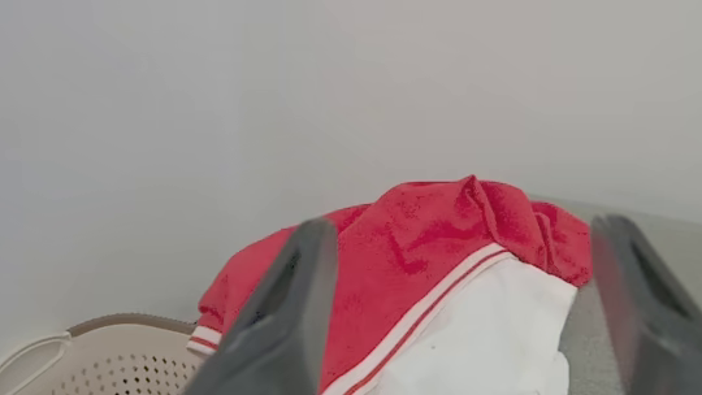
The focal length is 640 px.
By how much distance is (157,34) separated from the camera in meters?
0.776

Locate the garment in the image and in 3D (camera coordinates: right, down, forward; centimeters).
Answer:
(429, 316), at (4.4, 6.7, 36.7)

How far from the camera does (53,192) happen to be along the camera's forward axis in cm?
71.6

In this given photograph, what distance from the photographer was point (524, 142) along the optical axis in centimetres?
70.2

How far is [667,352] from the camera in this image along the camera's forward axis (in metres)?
0.073

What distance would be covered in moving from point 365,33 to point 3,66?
0.355 meters

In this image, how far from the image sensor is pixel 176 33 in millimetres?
800

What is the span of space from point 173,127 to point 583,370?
629 mm

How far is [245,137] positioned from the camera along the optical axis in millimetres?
896

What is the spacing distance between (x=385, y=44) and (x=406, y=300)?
425mm

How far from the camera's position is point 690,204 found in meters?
0.634

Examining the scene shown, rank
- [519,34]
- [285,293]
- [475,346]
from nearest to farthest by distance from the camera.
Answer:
[285,293] → [475,346] → [519,34]

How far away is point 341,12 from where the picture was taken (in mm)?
743

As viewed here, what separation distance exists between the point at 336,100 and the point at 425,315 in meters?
0.473

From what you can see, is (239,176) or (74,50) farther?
(239,176)

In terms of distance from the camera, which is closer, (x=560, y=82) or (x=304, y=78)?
(x=560, y=82)

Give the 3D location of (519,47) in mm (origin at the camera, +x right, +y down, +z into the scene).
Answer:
(177, -160, 657)

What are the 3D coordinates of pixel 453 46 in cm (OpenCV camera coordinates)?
(11.1, -16.8, 69.4)
